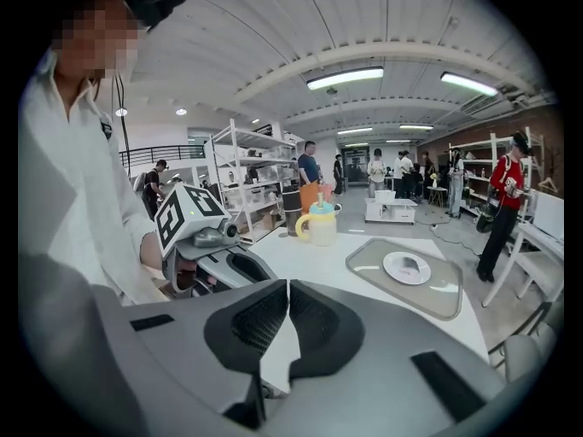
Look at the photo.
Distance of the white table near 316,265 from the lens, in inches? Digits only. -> 16
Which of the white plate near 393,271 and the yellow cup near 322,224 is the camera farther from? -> yellow cup
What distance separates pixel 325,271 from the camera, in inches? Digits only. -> 15
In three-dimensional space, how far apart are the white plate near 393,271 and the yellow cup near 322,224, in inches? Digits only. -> 11
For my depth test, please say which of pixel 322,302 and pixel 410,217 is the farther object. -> pixel 410,217
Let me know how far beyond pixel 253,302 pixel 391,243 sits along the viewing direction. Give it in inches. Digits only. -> 14
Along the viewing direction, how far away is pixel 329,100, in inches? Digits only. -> 109
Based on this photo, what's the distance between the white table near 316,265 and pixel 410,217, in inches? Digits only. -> 95
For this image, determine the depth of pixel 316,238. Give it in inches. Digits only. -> 20
